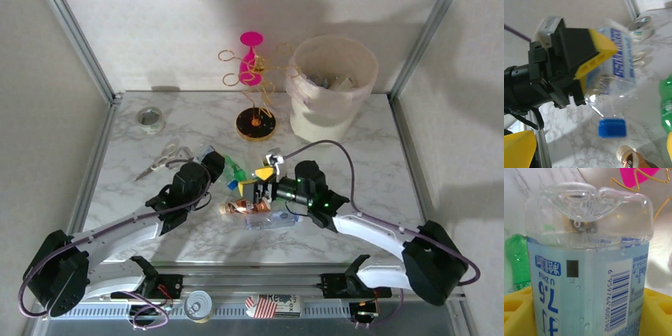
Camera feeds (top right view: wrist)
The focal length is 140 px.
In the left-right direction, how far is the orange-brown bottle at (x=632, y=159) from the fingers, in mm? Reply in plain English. The left/right gap between the gripper fingers and the orange-brown bottle at (x=632, y=159) measures 51 millimetres right.
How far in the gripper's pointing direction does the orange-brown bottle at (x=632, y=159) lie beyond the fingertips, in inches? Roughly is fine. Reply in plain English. The axial distance from the jaws to the orange-brown bottle at (x=632, y=159) is 3 inches.
